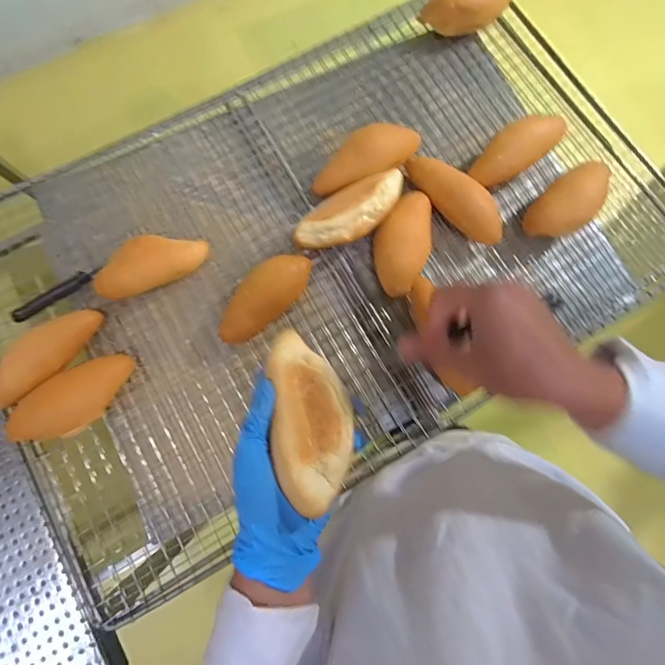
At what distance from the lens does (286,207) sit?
57.9 cm

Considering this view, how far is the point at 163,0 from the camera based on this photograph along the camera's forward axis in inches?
60.32

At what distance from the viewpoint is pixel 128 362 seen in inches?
20.24

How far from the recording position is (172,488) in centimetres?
52.2

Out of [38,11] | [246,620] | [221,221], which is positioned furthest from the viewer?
[38,11]

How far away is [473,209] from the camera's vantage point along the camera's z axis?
541mm

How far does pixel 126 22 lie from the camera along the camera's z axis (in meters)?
1.53

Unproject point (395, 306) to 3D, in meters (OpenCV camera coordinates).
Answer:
(0.079, -0.035, 0.549)

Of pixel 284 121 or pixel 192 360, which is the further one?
pixel 284 121

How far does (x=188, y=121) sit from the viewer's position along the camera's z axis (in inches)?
23.54

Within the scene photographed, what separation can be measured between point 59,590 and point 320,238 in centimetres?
50.5

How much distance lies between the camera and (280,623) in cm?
32.1

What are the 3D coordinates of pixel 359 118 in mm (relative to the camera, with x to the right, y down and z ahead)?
(38, -311, 601)

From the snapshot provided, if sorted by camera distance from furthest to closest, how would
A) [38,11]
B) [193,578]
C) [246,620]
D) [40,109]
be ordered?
[40,109], [38,11], [193,578], [246,620]

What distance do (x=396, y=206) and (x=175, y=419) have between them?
1.246ft

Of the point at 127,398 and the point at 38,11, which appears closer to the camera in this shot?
the point at 127,398

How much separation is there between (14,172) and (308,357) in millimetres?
1076

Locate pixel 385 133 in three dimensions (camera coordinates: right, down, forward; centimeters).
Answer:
(6.8, -26.0, 54.1)

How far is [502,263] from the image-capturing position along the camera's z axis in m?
0.57

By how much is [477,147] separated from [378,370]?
1.167 feet

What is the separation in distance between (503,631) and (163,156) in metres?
0.64

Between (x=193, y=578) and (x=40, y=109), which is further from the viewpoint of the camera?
(x=40, y=109)

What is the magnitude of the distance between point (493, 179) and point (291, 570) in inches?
20.01
